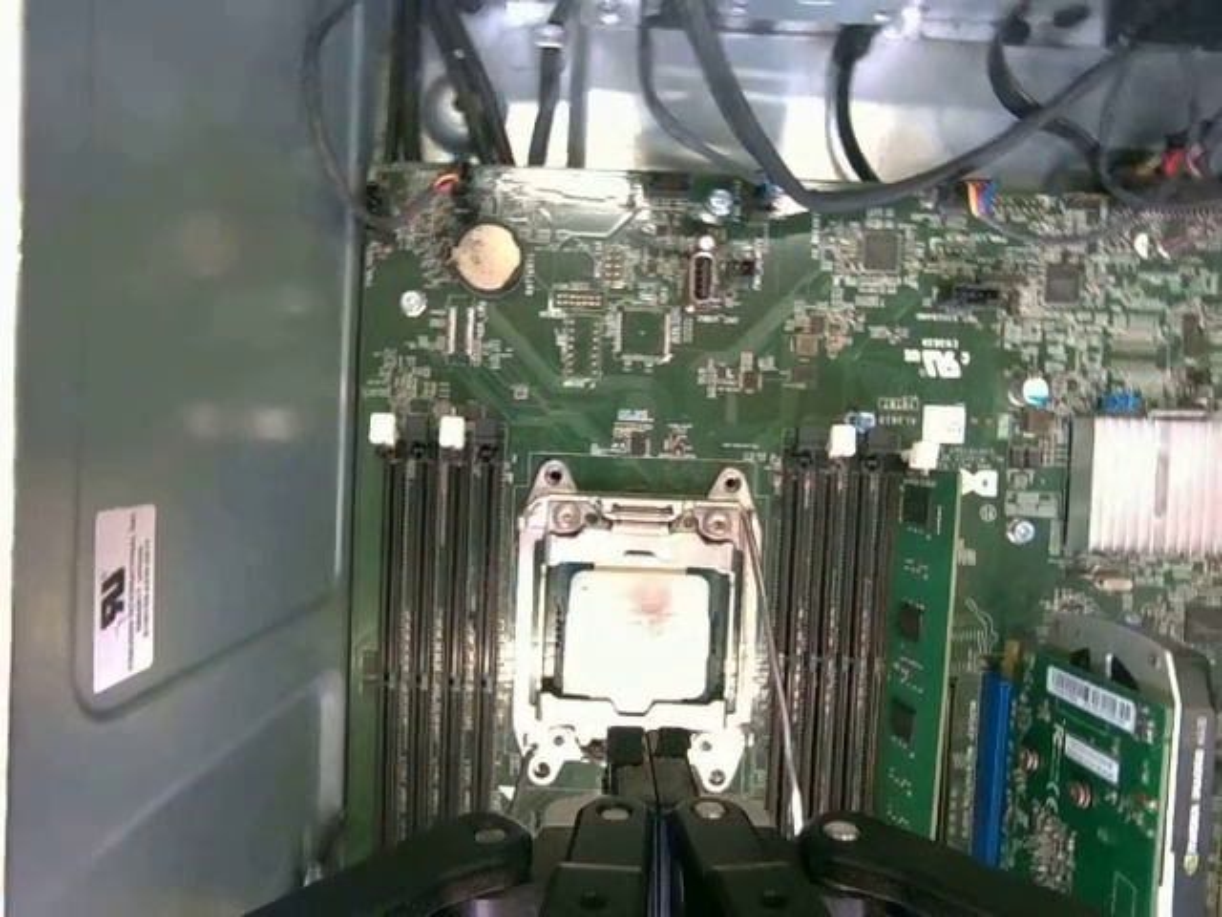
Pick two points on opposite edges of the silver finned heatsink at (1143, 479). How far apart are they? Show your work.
Actual size ≈ 4.2 cm
Opposite edges: (1143, 417), (1143, 554)
Size in pixels = 554 - 417 = 137 px
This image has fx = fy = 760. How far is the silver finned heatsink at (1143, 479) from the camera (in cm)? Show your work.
Distance = focal length * actual size / size in pixels = 760 * 4.2 / 137 = 23.3 cm
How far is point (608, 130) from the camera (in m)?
0.249
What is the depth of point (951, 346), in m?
0.237
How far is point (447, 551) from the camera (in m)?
0.235
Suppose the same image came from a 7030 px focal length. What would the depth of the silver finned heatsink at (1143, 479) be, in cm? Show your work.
Distance = focal length * actual size / size in pixels = 7030 * 4.2 / 137 = 215.5 cm
